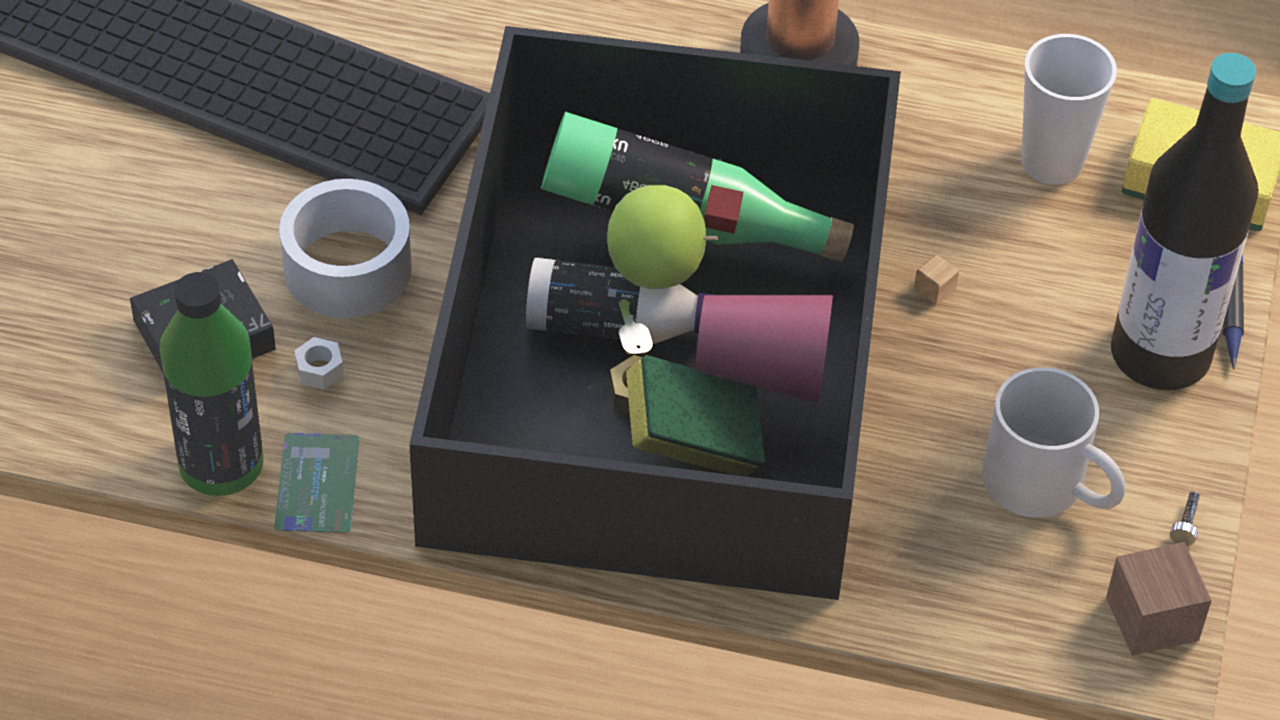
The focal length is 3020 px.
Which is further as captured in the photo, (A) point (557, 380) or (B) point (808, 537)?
(A) point (557, 380)

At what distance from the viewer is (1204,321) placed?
7.128ft

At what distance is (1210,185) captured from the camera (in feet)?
6.796

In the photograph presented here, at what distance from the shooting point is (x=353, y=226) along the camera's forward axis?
2.303 meters

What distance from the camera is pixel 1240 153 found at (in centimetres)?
206.9

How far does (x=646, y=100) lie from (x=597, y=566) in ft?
1.304

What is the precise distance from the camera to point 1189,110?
235.3 cm

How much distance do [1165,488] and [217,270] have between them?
0.714m

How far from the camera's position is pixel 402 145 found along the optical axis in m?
2.345

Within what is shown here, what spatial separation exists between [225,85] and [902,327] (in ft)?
1.865

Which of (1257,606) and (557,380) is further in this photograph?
(1257,606)

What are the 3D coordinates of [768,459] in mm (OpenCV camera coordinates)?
(93, 72, 2178)

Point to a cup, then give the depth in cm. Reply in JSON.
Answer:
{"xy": [1063, 104], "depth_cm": 227.1}

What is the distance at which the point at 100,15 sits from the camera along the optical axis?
2420 mm

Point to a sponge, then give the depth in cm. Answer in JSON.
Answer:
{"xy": [694, 417], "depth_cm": 213.1}

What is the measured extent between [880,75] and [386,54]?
1.348 ft

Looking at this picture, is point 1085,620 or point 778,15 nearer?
point 1085,620

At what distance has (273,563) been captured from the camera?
3.042 meters

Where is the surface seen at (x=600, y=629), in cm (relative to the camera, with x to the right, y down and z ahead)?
(-3.9, 26.8, 300.3)
